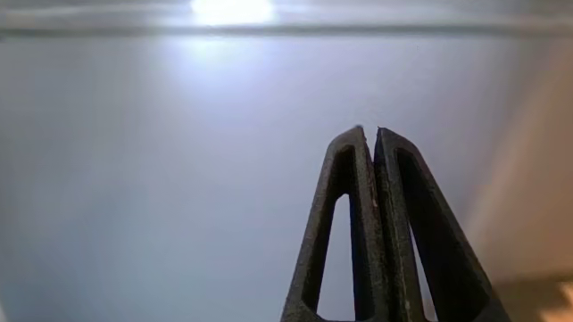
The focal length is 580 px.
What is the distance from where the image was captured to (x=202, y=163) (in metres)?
0.589

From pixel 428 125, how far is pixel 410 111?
0.032 meters

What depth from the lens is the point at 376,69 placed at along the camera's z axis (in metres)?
0.541

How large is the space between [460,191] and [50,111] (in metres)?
0.464

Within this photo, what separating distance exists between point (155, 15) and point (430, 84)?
0.270 metres

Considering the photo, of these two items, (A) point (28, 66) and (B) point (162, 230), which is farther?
(B) point (162, 230)

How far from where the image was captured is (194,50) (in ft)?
1.617

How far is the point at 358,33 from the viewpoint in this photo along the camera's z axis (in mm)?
509

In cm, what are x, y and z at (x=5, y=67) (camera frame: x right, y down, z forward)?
(-22.5, -7.5, 47.5)

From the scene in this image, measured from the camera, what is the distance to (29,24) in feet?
1.482

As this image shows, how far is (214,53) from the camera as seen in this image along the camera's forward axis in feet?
1.637

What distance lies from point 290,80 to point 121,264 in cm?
31.9

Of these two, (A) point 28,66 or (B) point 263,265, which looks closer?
(A) point 28,66

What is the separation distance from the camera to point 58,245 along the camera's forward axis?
0.643 metres

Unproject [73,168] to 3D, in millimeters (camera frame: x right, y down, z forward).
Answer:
(-204, 7, 565)

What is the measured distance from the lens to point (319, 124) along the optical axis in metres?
0.580

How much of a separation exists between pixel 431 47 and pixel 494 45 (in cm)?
6.7

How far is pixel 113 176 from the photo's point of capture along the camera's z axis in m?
0.582

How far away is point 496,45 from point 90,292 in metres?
0.549

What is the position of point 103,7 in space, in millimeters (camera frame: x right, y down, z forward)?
(-141, -119, 453)
